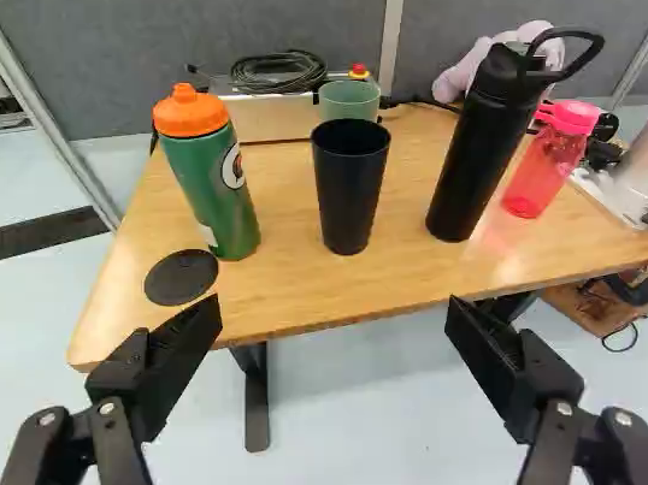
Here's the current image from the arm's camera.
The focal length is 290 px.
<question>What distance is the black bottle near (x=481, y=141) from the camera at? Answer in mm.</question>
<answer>313 millimetres</answer>
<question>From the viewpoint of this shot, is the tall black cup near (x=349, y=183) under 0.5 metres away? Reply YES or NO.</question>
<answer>YES</answer>
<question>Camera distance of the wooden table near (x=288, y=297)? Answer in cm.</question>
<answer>37.4 centimetres</answer>
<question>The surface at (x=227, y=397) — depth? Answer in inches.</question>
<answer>37.6 inches</answer>
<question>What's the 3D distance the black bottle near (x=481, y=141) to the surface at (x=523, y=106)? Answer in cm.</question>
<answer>5.0 centimetres</answer>
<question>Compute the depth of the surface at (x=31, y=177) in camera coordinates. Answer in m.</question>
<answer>1.839 metres</answer>
